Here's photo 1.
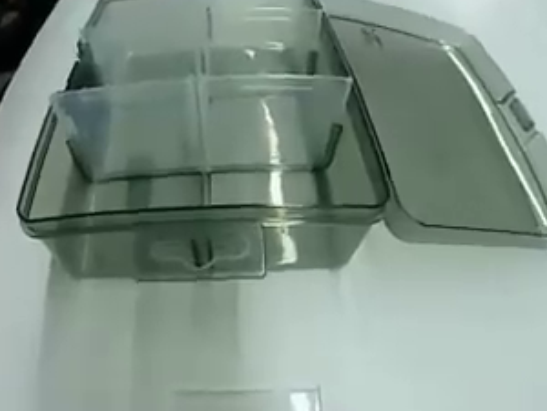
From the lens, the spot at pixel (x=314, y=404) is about 0.12 m away.
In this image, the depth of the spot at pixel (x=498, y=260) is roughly 0.16 m.
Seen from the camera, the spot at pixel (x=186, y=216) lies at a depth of 0.10 m.
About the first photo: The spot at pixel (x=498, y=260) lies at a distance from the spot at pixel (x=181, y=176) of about 0.15 m.
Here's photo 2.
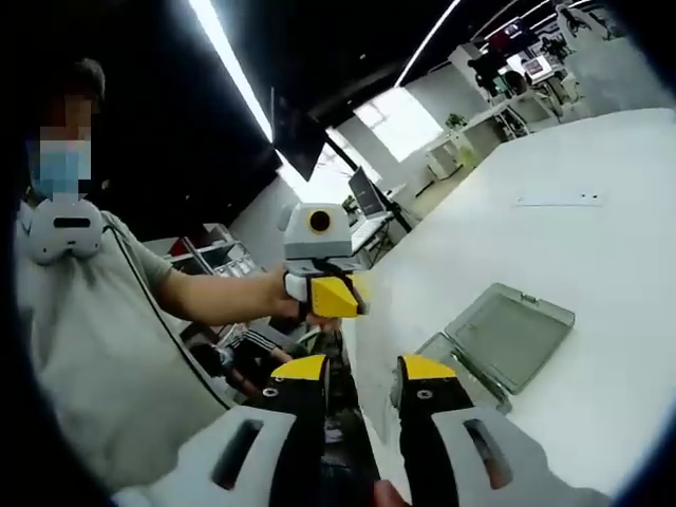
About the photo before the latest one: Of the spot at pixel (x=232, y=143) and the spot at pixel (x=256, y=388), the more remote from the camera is the spot at pixel (x=232, y=143).
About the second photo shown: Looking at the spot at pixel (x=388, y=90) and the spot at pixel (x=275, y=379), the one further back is the spot at pixel (x=388, y=90).
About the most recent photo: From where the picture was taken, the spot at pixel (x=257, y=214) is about 4.24 m away.
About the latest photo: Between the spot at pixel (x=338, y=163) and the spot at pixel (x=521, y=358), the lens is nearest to the spot at pixel (x=521, y=358).
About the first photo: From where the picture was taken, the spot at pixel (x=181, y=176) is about 0.17 m away.
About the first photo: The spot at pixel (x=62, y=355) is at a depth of 0.12 m.
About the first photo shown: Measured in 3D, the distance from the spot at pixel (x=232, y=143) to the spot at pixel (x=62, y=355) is 0.11 m.
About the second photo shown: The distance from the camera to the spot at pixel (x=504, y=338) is 0.23 m.
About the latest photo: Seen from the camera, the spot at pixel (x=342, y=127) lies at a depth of 4.35 m.
